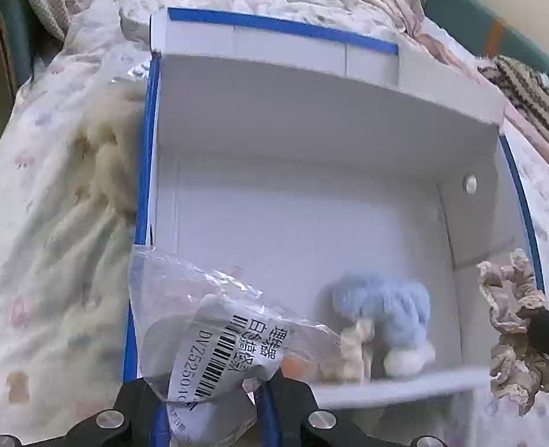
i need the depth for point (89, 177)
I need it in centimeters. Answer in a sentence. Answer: The depth of point (89, 177) is 34.0 centimeters.
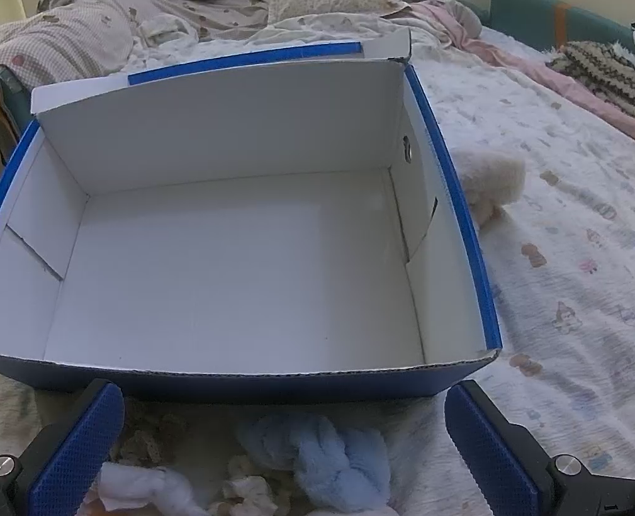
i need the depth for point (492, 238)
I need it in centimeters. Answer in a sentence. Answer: The depth of point (492, 238) is 35.3 centimeters.
